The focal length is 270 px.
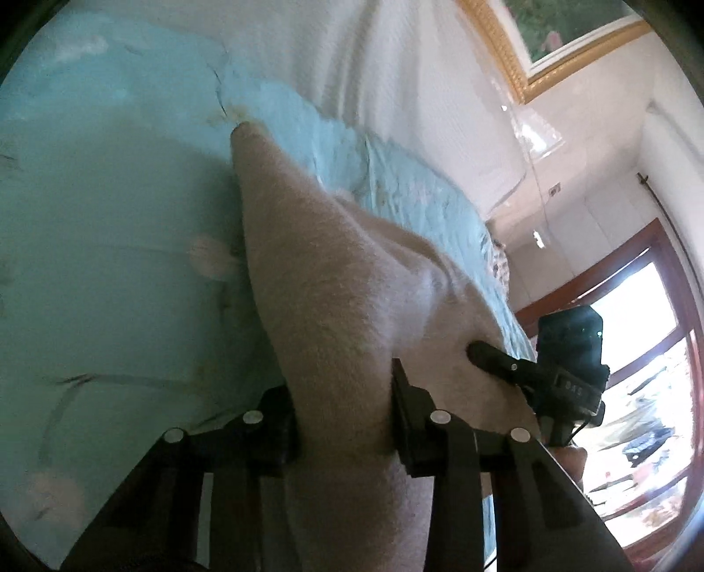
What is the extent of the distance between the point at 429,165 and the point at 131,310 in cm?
62.8

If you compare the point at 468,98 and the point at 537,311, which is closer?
the point at 468,98

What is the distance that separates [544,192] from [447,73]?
126.1 cm

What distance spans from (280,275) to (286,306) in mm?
15

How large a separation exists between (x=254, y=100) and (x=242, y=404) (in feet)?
0.97

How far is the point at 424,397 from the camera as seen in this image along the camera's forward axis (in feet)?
0.29

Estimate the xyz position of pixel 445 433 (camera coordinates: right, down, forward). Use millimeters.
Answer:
(29, 40, 68)

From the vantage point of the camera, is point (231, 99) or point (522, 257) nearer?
point (231, 99)

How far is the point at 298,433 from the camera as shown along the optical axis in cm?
8.2

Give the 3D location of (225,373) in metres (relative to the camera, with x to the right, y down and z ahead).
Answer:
(-0.064, 0.041, 0.130)

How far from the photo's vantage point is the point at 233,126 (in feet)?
0.68

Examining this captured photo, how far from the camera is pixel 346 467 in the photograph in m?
0.08

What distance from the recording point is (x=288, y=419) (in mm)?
78

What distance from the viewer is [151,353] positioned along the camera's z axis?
0.344 feet

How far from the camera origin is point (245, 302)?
6.26 inches

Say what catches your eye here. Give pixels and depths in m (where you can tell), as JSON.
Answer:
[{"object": "light blue floral bedspread", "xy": [110, 263]}, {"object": "beige fleece garment", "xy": [334, 299], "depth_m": 0.103}]

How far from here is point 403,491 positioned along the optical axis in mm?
76

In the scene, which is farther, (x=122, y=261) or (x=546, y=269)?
(x=546, y=269)
